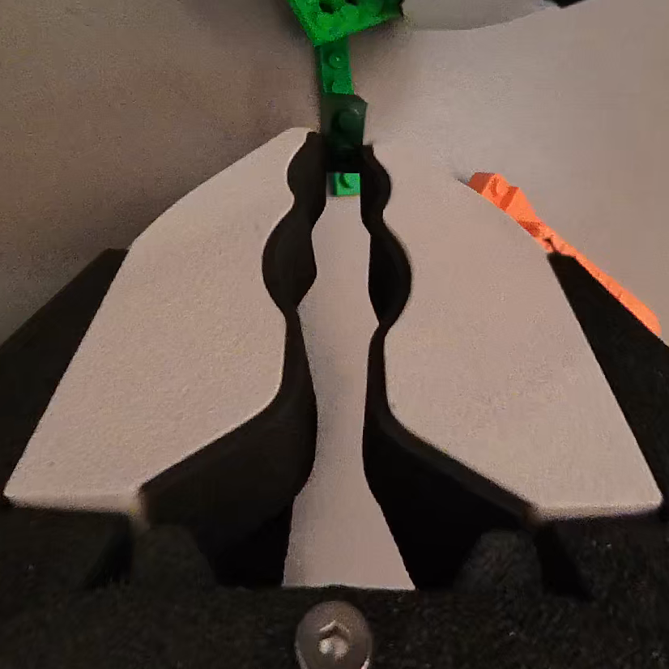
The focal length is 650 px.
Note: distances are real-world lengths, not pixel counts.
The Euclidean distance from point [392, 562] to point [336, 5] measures fourteen centimetres.
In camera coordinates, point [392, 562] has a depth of seventeen centimetres.
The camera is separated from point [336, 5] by sixteen centimetres.
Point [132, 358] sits eight centimetres from the camera.
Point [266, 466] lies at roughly seven centimetres from the camera.
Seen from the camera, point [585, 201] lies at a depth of nineteen centimetres.
